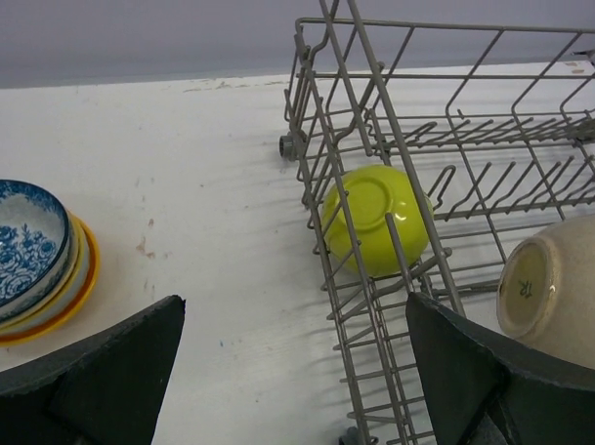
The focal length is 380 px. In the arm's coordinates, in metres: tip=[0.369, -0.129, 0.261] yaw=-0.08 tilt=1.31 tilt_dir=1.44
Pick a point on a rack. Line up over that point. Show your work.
Rack: at (442, 26)
Where the gripper would land: (262, 374)
Offset right in the image ≈ 0.153 m
Offset up in the image ≈ 0.317 m
Image right, in the arm's axes = (cos(yaw), sin(yaw)) = (cos(-0.08), sin(-0.08)) = (0.997, -0.080)
Image up, in the arm's axes = (-sin(yaw), cos(yaw)) = (0.080, 0.997)
Move = offset right × image right + offset up × image up = 0.153 × (0.997, -0.080) + 0.317 × (0.080, 0.997) = (0.178, 0.304) m
Target = tip + move = (0.369, -0.129) + (0.178, 0.304) = (0.547, 0.175) m
Distance to move = √(0.178² + 0.304²) = 0.352 m
Lined up before the move (within 0.02 m)? 0.352 ≥ 0.02, so no
